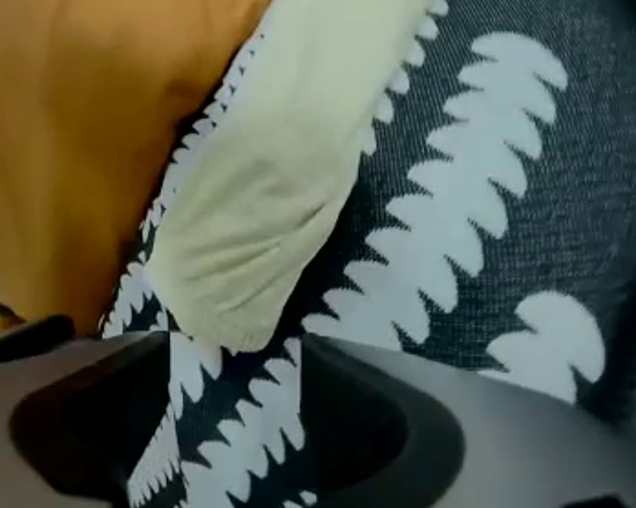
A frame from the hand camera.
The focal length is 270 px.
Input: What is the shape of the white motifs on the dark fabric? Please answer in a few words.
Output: Elongated leaf shapes with jagged edges
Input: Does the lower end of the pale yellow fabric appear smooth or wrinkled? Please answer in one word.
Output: Wrinkled
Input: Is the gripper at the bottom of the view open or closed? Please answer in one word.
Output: Open
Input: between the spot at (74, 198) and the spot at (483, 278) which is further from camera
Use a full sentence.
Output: Measured from the camera, the farther of the spot at (74, 198) and the spot at (483, 278) is the spot at (74, 198).
